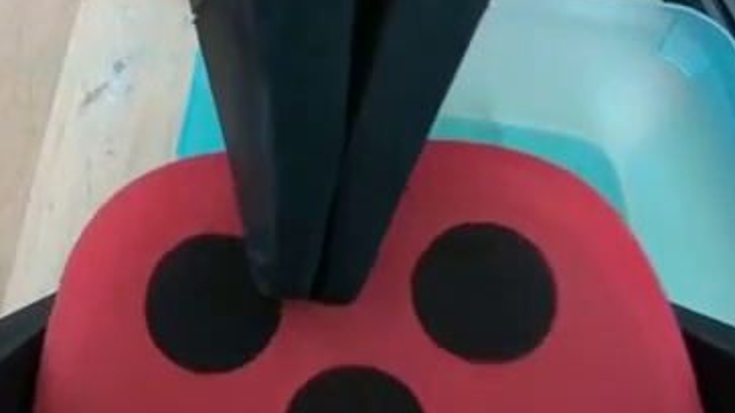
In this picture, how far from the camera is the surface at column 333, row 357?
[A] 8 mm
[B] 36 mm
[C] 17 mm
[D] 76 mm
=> [D] 76 mm
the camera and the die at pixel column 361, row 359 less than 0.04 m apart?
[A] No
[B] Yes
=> [A] No
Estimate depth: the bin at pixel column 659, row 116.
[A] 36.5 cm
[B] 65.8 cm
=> [A] 36.5 cm
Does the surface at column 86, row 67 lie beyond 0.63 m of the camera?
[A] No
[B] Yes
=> [A] No
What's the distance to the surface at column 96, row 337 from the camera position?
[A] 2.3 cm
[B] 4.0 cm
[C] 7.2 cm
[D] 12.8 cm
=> [C] 7.2 cm
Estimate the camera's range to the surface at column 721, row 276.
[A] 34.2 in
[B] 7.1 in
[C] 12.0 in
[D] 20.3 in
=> [C] 12.0 in
